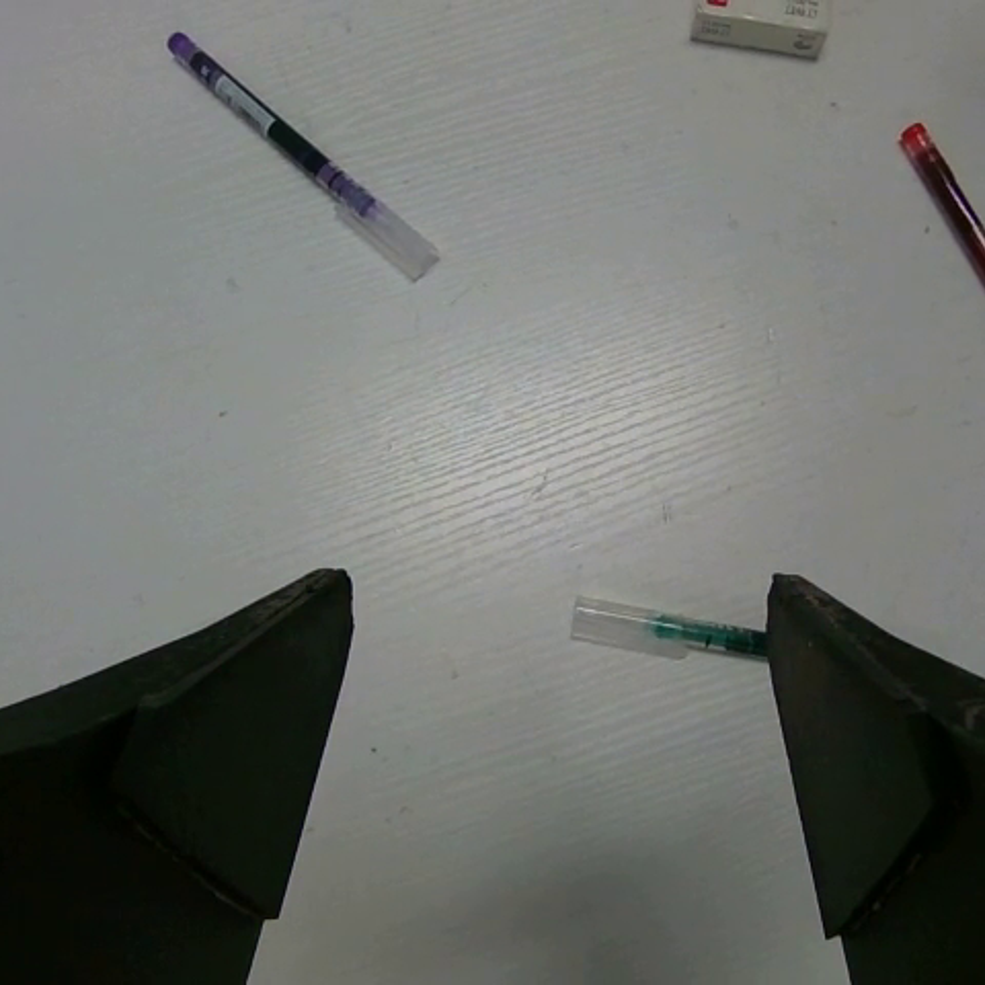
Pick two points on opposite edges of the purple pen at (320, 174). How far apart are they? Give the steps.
True size ≈ 14.1 cm
Edges: (169, 45), (428, 267)
Size in pixels = √((428 - 169)² + (267 - 45)²) = 341 px
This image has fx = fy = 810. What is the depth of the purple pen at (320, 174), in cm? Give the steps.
Distance from the camera = focal length × true size / size in pixels = 810 × 14.1 / 341 = 33.5 cm
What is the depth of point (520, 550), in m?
0.301
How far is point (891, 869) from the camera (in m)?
0.087
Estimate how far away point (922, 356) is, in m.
0.320
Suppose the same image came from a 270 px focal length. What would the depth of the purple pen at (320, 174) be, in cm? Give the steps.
Distance from the camera = focal length × true size / size in pixels = 270 × 14.1 / 341 = 11.2 cm
